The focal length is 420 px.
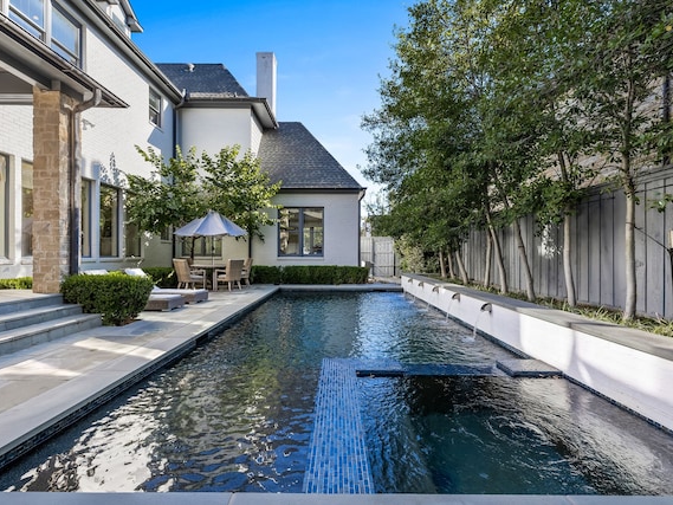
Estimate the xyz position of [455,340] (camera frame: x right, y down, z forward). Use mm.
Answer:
(2007, 1472, 7072)

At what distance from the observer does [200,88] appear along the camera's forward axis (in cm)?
1786

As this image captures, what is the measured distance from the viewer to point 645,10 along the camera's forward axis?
13.8 ft

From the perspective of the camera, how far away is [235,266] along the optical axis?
43.7 feet

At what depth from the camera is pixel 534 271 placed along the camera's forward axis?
9162mm

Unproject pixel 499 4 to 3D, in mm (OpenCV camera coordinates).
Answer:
(2707, -4123, 6985)

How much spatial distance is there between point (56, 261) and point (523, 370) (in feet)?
24.0

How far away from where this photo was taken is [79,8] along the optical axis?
9.86m

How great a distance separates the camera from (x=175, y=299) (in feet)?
29.5

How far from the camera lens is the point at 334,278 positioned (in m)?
16.3

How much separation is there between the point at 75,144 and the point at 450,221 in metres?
9.22

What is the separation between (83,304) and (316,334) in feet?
13.1

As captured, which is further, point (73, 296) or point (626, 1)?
point (73, 296)

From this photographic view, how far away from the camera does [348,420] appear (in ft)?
11.8

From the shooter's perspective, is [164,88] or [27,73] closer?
[27,73]

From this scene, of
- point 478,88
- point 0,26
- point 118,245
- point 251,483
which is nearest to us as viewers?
point 251,483

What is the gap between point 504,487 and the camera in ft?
8.53

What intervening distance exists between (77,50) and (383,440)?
37.8 ft

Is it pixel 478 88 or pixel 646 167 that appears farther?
pixel 478 88

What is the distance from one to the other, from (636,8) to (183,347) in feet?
21.5

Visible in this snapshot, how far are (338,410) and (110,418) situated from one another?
6.45ft

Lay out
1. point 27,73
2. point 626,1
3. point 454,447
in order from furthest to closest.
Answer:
point 27,73, point 626,1, point 454,447

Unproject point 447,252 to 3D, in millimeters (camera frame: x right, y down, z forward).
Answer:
(4034, -1, 15269)
